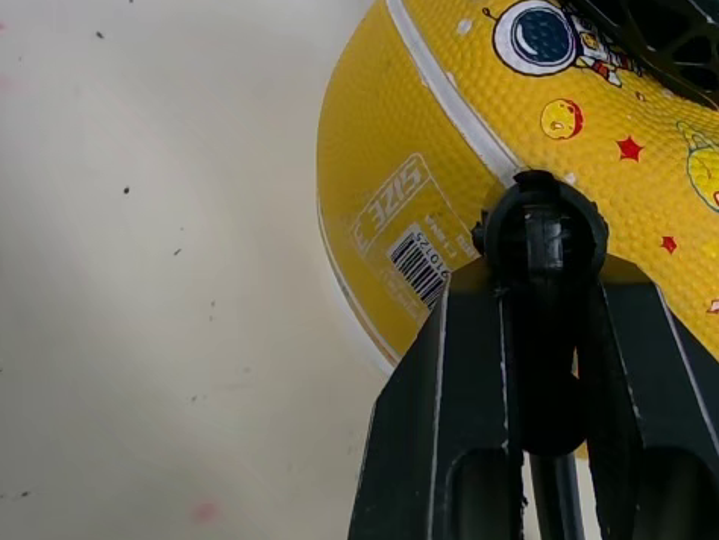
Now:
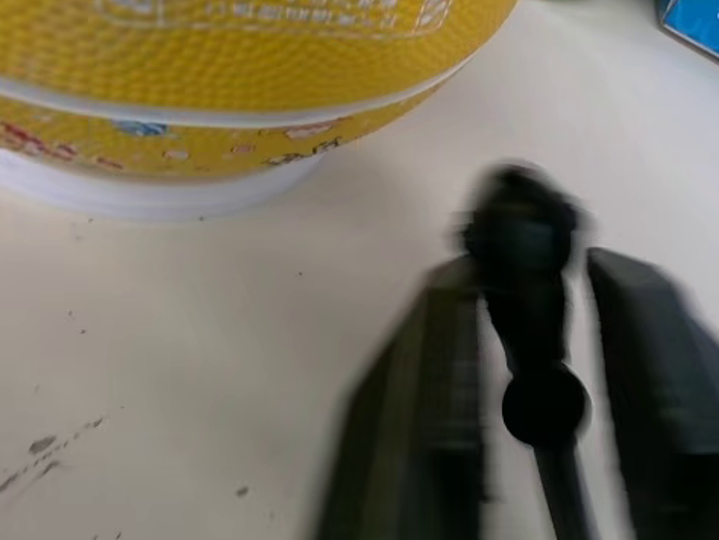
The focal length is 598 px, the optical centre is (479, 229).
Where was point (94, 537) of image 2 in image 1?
out of view
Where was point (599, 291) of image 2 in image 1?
on the gripper
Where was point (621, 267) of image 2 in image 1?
on the gripper
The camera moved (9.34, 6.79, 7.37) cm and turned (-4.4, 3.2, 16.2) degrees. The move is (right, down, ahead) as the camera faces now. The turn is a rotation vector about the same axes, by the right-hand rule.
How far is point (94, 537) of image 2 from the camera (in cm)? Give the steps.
In image 1: out of view, so can't triangulate
Depth by eye ≈ 10.9 cm
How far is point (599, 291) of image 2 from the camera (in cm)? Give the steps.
In image 1: it moves with the camera, so can't triangulate
Depth by eye ≈ 9.2 cm
